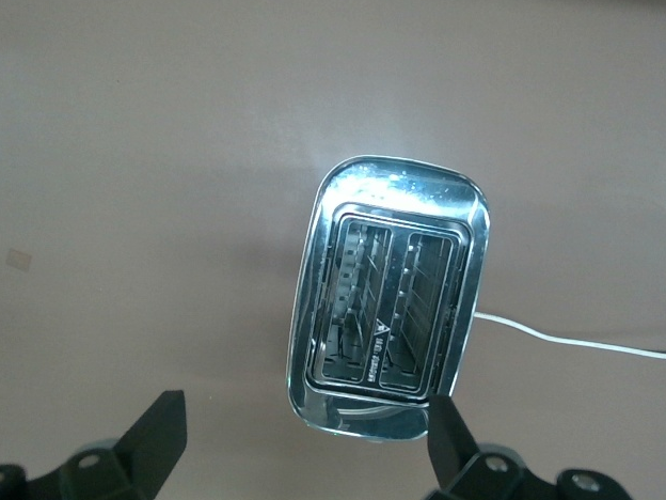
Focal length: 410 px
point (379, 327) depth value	357 mm
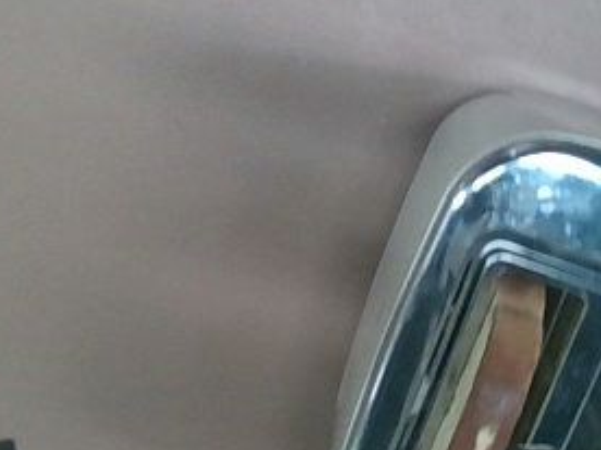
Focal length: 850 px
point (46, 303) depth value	568 mm
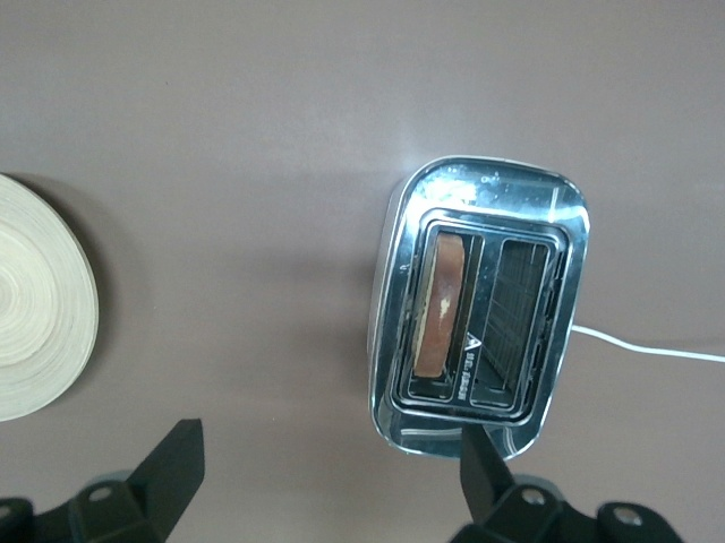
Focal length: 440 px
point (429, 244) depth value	341 mm
